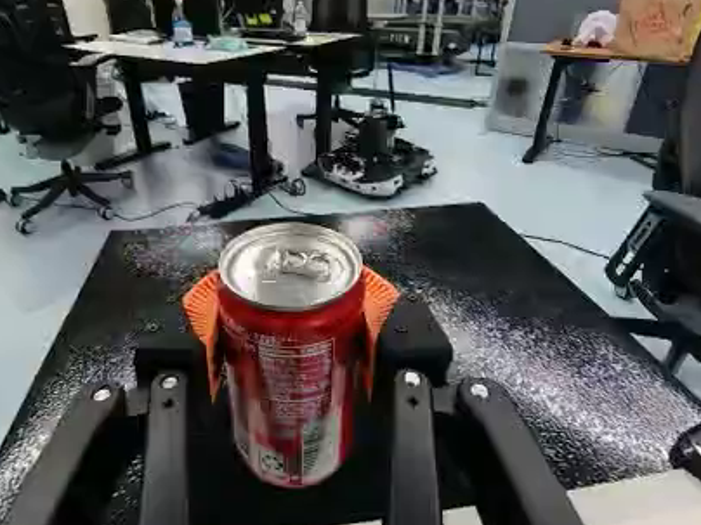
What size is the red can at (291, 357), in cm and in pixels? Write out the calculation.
True size ≈ 11.4 cm
Edge pixels: (291, 222), (291, 487)
Size in the image = 487 - 222 = 265 px
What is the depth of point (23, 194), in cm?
239.5
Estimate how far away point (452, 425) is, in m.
0.12
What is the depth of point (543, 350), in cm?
32.0
